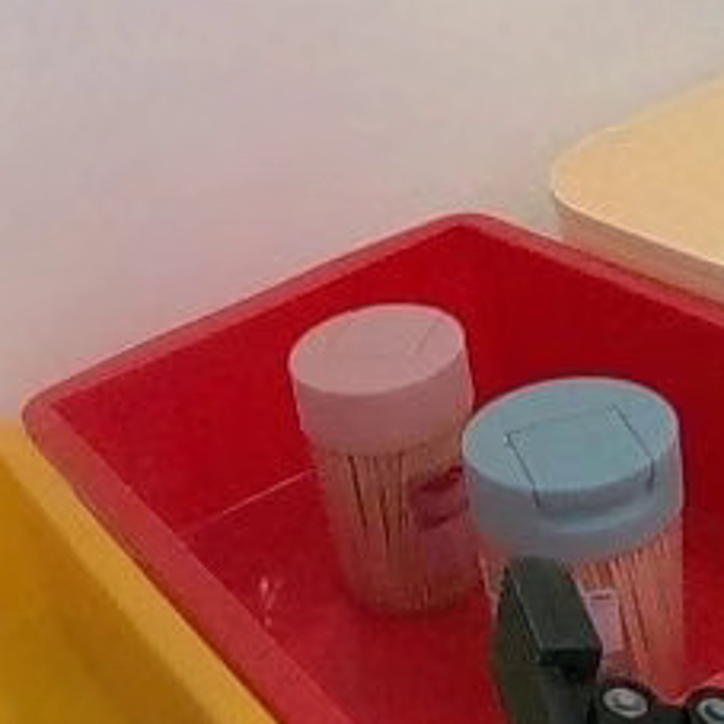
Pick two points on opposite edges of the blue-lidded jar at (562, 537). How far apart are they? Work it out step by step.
Actual size ~ 5.0 cm
Endpoints: (481, 539), (682, 536)
Size in the image = sqrt((682 - 481)**2 + (539 - 536)**2) = 201 px
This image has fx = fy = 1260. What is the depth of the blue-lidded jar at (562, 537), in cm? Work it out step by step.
Depth = focal length * actual size / size in the image = 1260 * 5.0 / 201 = 31.3 cm
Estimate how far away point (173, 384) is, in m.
0.44
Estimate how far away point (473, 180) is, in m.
0.54
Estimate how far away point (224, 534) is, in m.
0.46
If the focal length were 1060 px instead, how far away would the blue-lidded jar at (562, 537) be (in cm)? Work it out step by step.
Depth = focal length * actual size / size in the image = 1060 * 5.0 / 201 = 26.4 cm
